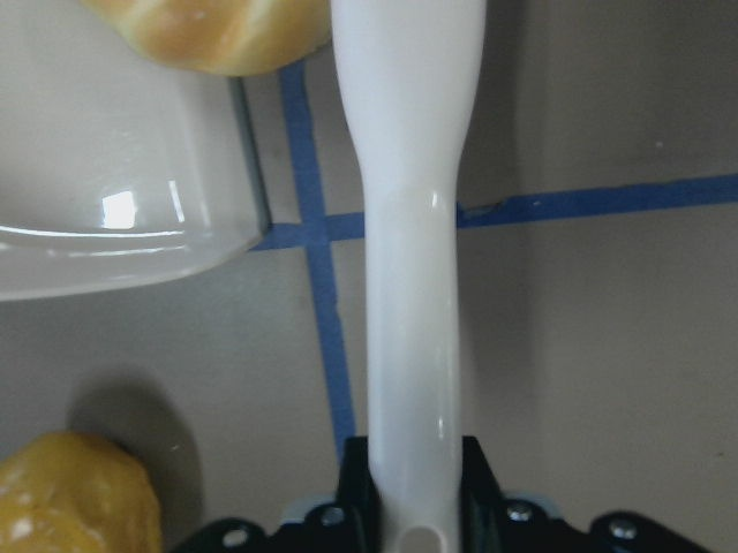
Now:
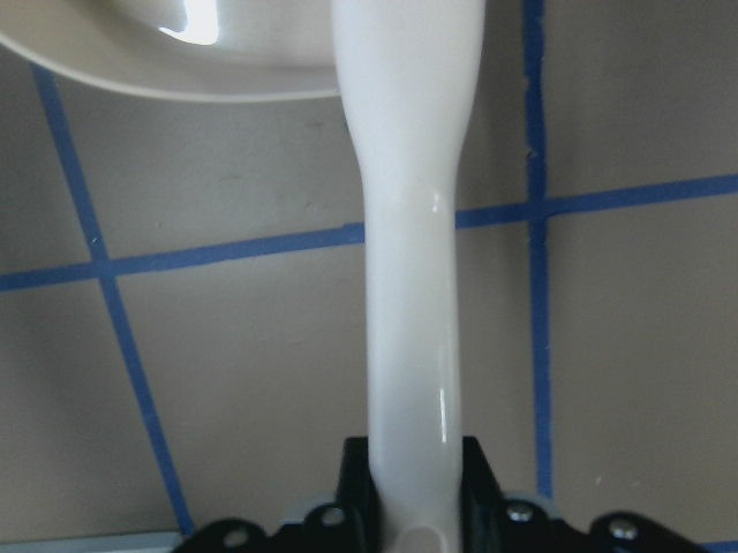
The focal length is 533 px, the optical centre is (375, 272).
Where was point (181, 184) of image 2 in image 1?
out of view
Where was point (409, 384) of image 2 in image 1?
moved
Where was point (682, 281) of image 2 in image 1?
out of view
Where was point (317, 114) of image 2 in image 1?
out of view
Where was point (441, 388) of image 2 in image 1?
moved
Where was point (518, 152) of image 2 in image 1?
out of view
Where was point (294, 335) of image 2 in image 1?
out of view
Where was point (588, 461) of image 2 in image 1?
out of view
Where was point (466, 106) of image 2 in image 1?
moved
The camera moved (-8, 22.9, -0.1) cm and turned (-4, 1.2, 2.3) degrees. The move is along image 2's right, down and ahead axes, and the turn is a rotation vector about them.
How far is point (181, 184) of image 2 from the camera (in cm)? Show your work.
Match in image 1: out of view, so can't triangulate
Depth by eye: about 28.4 cm
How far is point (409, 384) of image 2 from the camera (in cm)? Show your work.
Match in image 1: it moved, so can't triangulate
Depth by eye: about 12.8 cm
